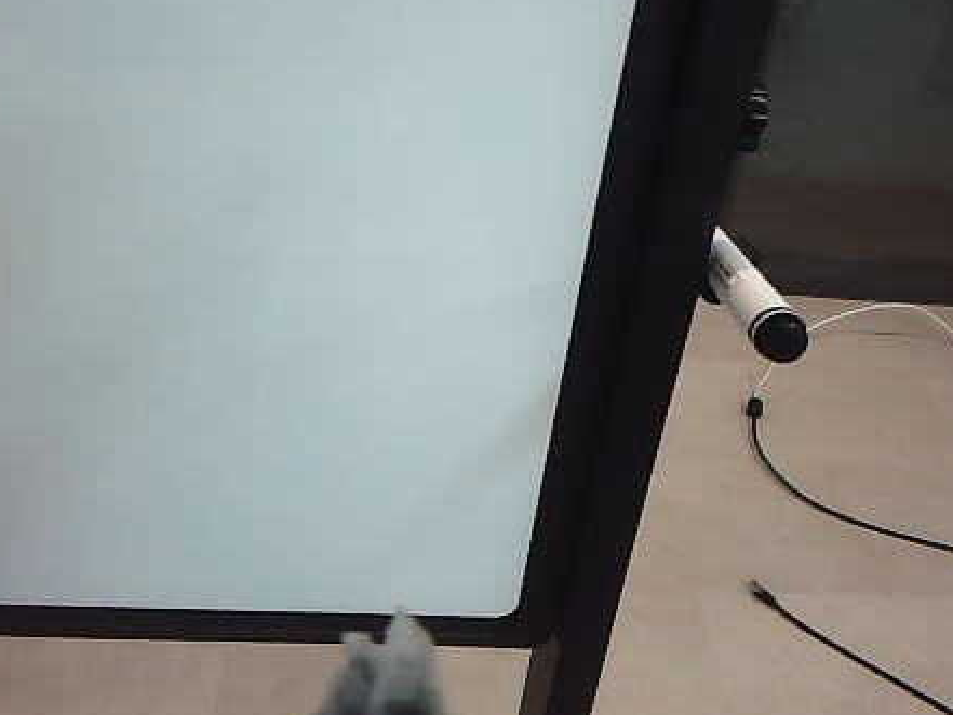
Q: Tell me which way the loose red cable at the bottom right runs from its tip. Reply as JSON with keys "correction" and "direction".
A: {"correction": "the cable is black, not red", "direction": "down and to the right"}
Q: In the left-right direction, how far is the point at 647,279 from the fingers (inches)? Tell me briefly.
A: About 2.4 inches to the right, I think.
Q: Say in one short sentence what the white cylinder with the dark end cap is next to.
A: The white cylinder is next to the black frame, on its right side.
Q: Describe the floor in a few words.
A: Plain, light beige-tan floor
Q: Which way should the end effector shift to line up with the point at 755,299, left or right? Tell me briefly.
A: The point at 755,299? right.
